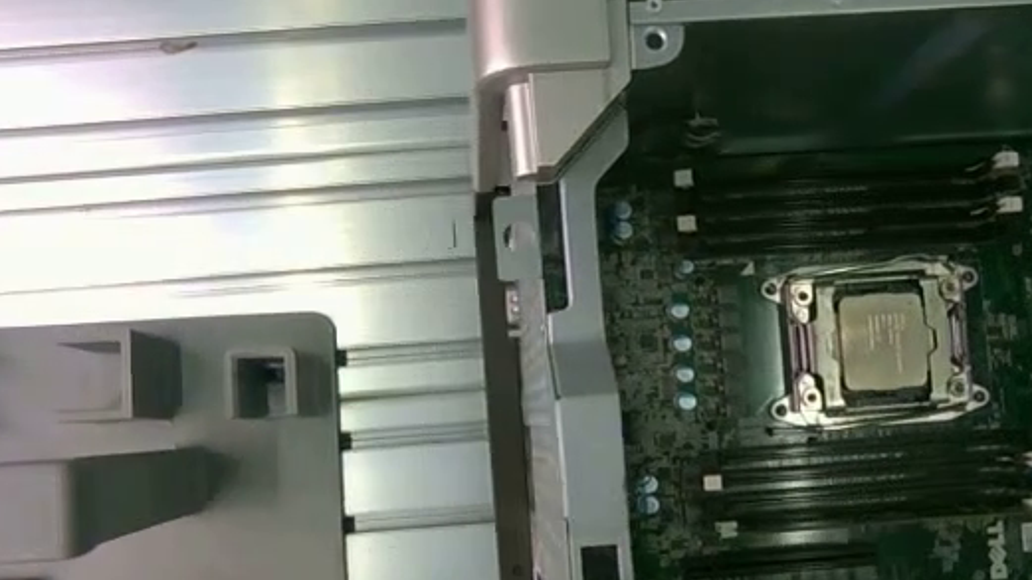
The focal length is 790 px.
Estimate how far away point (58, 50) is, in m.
0.378
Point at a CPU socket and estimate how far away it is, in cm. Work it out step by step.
Position in the image: (876, 333)
Edges: (784, 349), (966, 336)
Apparent span = sqrt((966 - 784)^2 + (349 - 336)^2) = 182 px
Real span ≈ 8.5 cm
Distance from the camera = focal length * real span / apparent span = 790 * 8.5 / 182 = 36.9 cm
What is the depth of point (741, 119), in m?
0.324
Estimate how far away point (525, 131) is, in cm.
21.7
